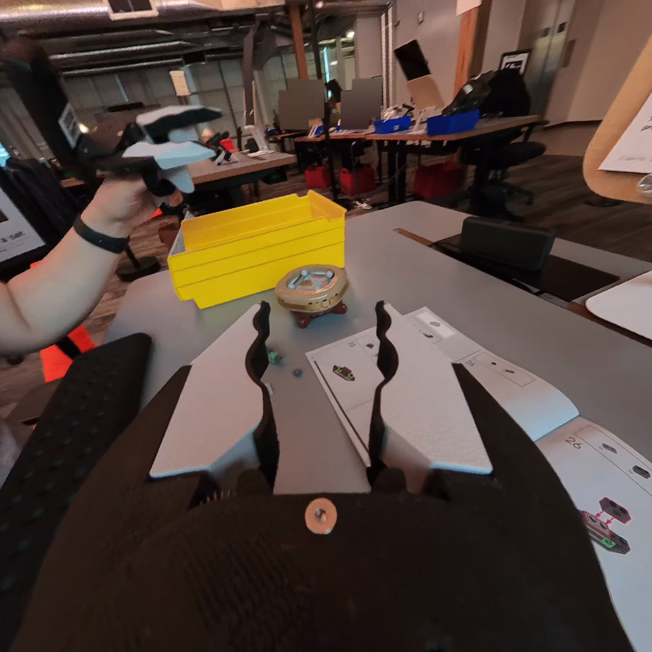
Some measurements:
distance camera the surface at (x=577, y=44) I'd estimate 4.94 m.
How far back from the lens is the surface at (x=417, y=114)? It's roughly 2.74 m from the lens.
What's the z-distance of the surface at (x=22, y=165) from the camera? Roughly 2.23 m.
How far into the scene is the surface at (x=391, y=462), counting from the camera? Its depth is about 0.07 m.
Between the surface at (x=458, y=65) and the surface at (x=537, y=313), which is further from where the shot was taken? It would be the surface at (x=458, y=65).
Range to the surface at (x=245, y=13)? The surface at (x=245, y=13) sits about 4.90 m away.
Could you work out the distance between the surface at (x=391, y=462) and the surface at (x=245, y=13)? Roughly 7.55 m in a straight line.
